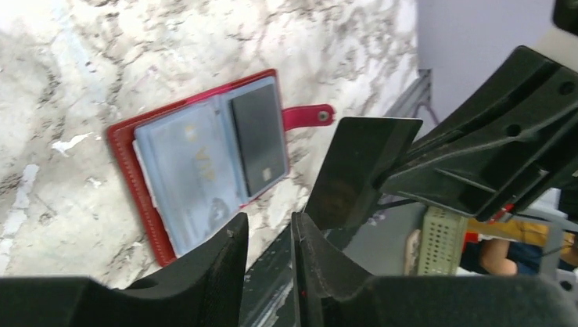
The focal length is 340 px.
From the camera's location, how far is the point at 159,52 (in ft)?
0.702

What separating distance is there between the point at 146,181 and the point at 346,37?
1.008 ft

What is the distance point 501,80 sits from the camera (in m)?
0.210

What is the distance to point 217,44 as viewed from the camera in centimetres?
25.2

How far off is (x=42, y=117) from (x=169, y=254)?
114 millimetres

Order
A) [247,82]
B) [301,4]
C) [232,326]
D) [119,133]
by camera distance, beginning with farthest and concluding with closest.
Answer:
[301,4], [247,82], [119,133], [232,326]

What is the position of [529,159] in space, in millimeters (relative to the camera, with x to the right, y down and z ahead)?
(144, -2, 202)

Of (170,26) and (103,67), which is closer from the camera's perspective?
(103,67)

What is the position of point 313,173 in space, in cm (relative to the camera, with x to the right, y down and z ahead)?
(2.8, 1.2, 39.2)

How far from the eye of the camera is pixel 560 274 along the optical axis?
0.728 m

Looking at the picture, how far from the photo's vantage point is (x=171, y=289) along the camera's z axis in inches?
2.56

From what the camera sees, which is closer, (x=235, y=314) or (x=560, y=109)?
(x=235, y=314)

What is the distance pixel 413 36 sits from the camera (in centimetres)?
62.1

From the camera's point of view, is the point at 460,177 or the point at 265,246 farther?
the point at 265,246

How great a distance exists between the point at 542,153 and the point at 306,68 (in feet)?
0.721

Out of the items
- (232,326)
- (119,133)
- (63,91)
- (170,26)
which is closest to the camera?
(232,326)

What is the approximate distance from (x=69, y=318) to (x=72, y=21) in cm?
18.8

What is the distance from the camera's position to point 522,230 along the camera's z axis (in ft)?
2.560

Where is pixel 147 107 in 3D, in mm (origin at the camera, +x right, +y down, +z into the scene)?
(-88, -35, 212)

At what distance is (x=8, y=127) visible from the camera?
15.5 centimetres

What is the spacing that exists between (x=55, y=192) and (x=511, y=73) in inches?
10.62

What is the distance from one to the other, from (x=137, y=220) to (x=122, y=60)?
9.8cm

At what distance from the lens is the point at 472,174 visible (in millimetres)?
214
